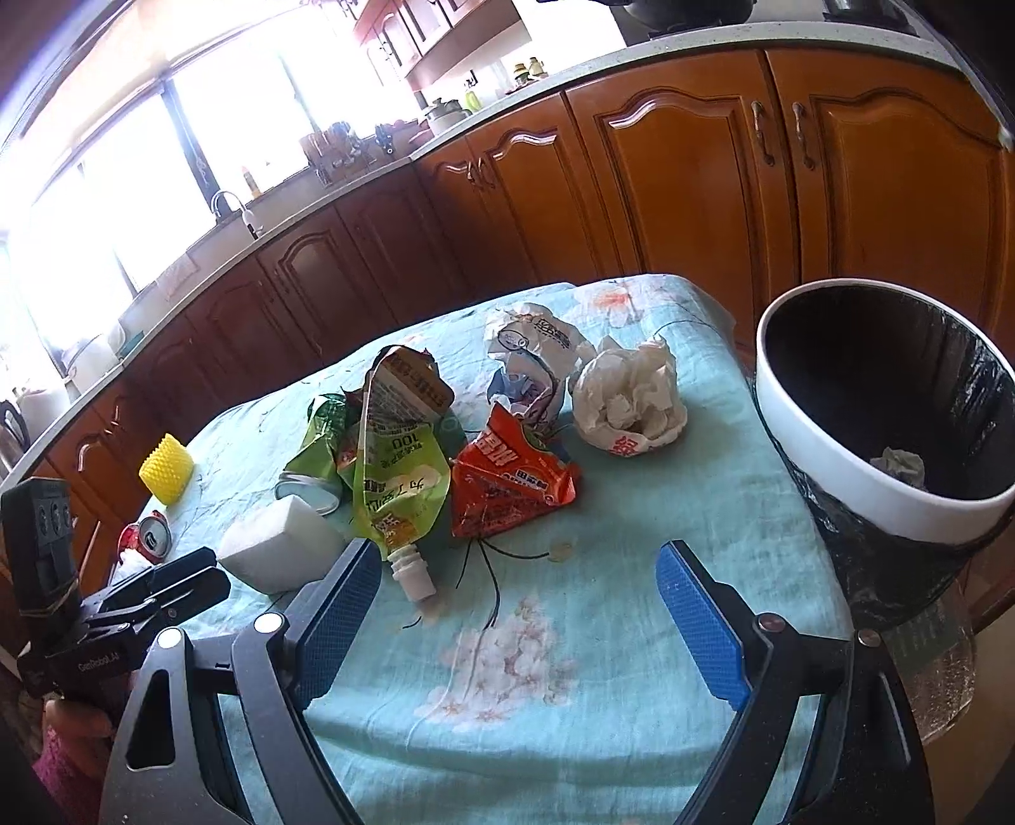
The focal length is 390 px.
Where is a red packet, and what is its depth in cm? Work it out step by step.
Pixel: (505, 480)
Opposite edges: (466, 536), (541, 442)
Size in the image = √((541 − 466)² + (536 − 442)²) = 120 px
True size ≈ 5.9 cm
Distance = focal length × true size / size in the image = 390 × 5.9 / 120 = 19.2 cm
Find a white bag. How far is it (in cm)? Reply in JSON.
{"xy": [628, 410], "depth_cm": 17.8}
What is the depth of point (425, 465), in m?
0.194
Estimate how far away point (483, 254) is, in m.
1.348
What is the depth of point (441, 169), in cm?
114.2
